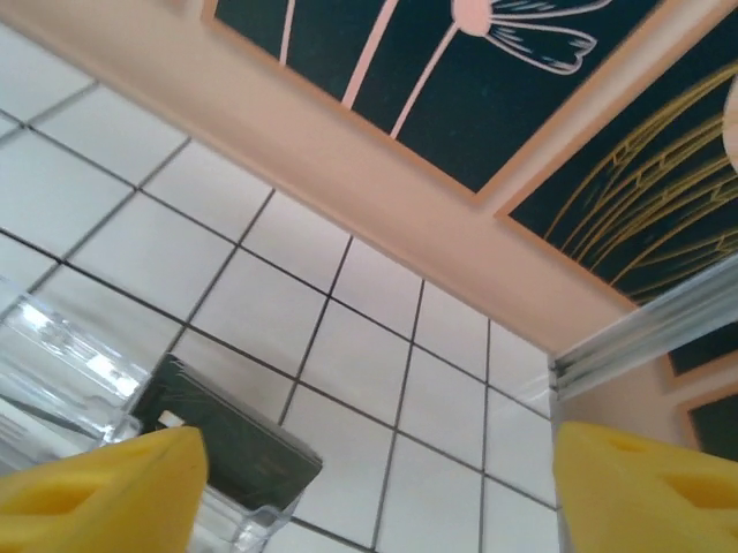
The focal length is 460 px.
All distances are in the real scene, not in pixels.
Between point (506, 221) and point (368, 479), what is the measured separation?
0.302m

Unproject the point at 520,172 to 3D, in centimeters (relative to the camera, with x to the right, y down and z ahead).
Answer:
(15.3, -11.0, 45.7)

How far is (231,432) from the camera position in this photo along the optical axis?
0.222 metres

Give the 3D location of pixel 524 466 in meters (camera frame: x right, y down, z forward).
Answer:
(0.157, 0.186, 0.457)

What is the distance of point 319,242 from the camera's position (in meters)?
0.485

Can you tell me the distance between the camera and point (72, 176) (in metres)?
0.378

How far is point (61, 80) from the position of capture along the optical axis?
16.83 inches

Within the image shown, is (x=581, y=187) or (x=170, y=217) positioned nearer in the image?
(x=170, y=217)

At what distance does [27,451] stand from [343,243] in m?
0.326

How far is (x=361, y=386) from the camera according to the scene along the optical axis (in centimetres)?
41.0

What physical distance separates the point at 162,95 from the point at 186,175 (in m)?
0.100

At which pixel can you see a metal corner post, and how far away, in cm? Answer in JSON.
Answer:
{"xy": [646, 334], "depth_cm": 53.5}

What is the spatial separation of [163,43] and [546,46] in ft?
1.163

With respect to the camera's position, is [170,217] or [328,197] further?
[328,197]

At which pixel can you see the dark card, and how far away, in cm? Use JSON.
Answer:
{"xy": [220, 442], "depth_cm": 22.3}

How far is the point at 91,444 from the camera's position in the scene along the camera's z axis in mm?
281

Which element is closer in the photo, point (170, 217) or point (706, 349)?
point (170, 217)

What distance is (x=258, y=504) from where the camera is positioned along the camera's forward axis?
22.7 centimetres

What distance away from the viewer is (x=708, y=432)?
44.1 cm
